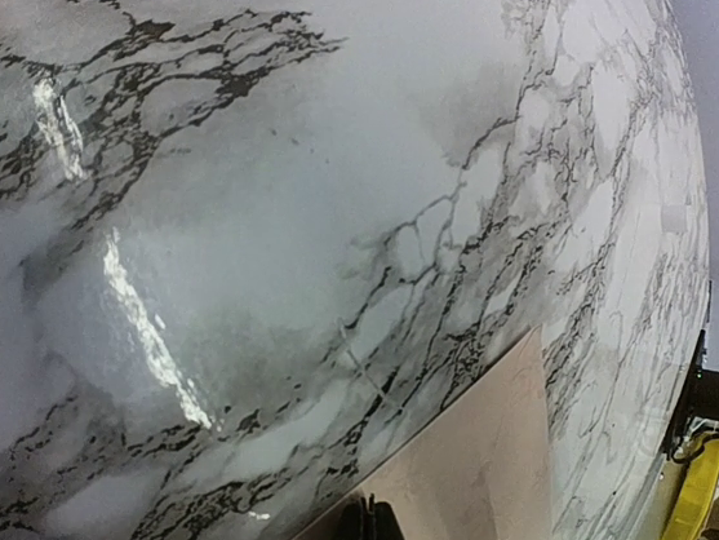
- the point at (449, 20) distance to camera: 4.2 in.
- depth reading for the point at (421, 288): 4.0 in.
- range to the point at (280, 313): 3.1 in.
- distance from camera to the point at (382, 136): 3.6 in.
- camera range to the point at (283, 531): 3.2 in.
